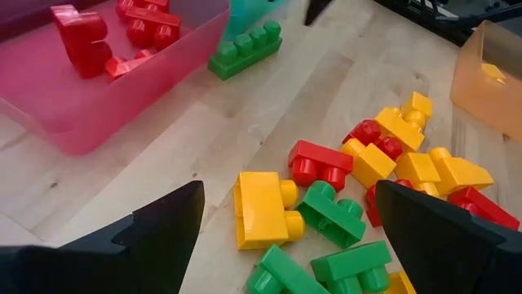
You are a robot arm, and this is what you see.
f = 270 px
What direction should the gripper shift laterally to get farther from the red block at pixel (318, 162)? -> Left.
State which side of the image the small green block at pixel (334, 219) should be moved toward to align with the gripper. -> Left.
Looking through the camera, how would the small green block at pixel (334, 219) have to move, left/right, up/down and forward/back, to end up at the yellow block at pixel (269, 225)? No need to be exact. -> 61 millimeters to the left, 1 millimeter down, 18 millimeters back.
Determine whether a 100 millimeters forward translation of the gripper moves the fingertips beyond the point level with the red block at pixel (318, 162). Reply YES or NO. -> NO.
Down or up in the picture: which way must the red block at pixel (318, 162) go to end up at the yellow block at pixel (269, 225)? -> Down.
